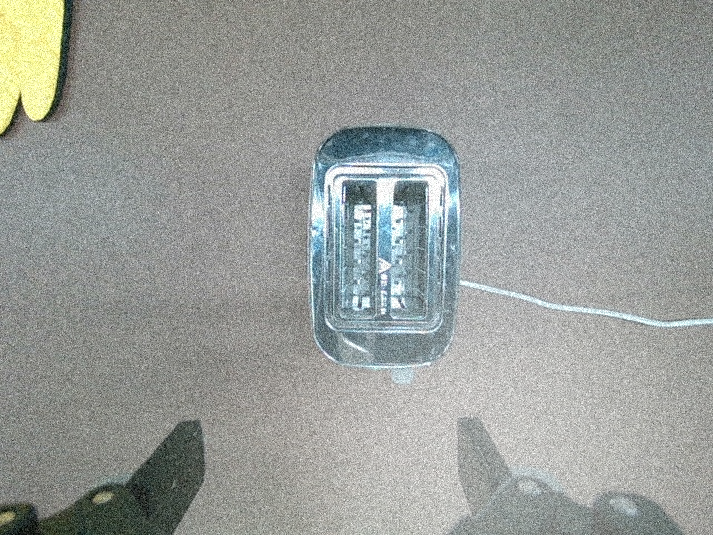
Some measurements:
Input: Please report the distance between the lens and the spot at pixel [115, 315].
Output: 63.2 centimeters
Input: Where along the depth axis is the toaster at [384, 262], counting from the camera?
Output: 43.6 centimeters
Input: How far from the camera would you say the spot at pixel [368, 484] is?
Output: 64.7 centimeters
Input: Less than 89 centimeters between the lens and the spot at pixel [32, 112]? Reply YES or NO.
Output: YES
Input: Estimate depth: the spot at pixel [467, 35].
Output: 58.8 centimeters
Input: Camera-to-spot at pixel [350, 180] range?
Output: 43.0 centimeters
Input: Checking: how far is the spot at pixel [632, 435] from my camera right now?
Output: 63.2 centimeters
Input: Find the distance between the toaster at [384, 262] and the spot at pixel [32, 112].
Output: 55.7 centimeters
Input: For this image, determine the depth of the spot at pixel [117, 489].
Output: 10.7 centimeters
